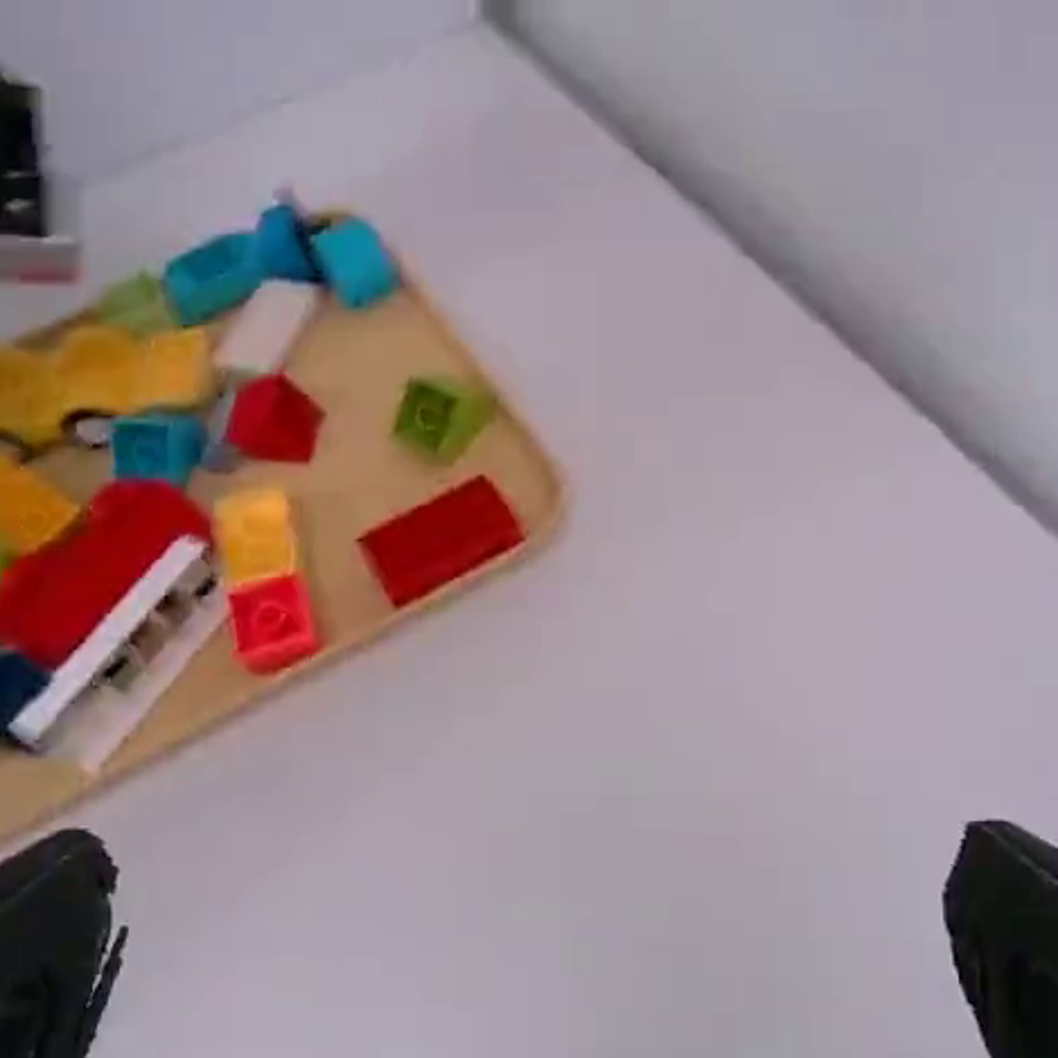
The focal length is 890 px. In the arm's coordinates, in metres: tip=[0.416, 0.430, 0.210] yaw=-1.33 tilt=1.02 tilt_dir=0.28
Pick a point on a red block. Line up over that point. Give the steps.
Red block: pixel (427, 547)
Spot straight below the gripper: (588, 1039)
Offset right in the image ≈ -0.061 m
Offset up in the image ≈ 0.185 m
Image right, in the arm's axes = (cos(yaw), sin(yaw)) = (cos(-1.33), sin(-1.33)) = (0.238, -0.971)
Image up, in the arm's axes = (-sin(yaw), cos(yaw)) = (0.971, 0.238)
Move = offset right × image right + offset up × image up = -0.061 × (0.238, -0.971) + 0.185 × (0.971, 0.238) = (0.165, 0.103) m
New position = tip + move = (0.416, 0.430) + (0.165, 0.103) = (0.581, 0.533) m
Length of the move = √(0.165² + 0.103²) = 0.195 m
Lined up already (within 0.02 m)? 0.195 ≥ 0.02, so no
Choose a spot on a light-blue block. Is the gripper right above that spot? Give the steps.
Light-blue block: pixel (353, 258)
Spot straight below the gripper: (588, 1039)
Offset right in the image ≈ -0.110 m
Offset up in the image ≈ 0.365 m
Image right, in the arm's axes = (cos(yaw), sin(yaw)) = (cos(-1.33), sin(-1.33)) = (0.238, -0.971)
Image up, in the arm's axes = (-sin(yaw), cos(yaw)) = (0.971, 0.238)
Move = offset right × image right + offset up × image up = -0.110 × (0.238, -0.971) + 0.365 × (0.971, 0.238) = (0.328, 0.194) m
New position = tip + move = (0.416, 0.430) + (0.328, 0.194) = (0.744, 0.624) m
Length of the move = √(0.328² + 0.194²) = 0.381 m
Lined up (within 0.02 m)? 0.381 ≥ 0.02, so no
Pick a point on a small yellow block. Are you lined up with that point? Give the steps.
Small yellow block: pixel (16, 506)
Spot straight below the gripper: (588, 1039)
Offset right in the image ≈ -0.254 m
Offset up in the image ≈ 0.215 m
Image right, in the arm's axes = (cos(yaw), sin(yaw)) = (cos(-1.33), sin(-1.33)) = (0.238, -0.971)
Image up, in the arm's axes = (-sin(yaw), cos(yaw)) = (0.971, 0.238)
Move = offset right × image right + offset up × image up = -0.254 × (0.238, -0.971) + 0.215 × (0.971, 0.238) = (0.148, 0.298) m
New position = tip + move = (0.416, 0.430) + (0.148, 0.298) = (0.564, 0.728) m
Length of the move = √(0.148² + 0.298²) = 0.333 m
Lined up (within 0.02 m)? 0.333 ≥ 0.02, so no
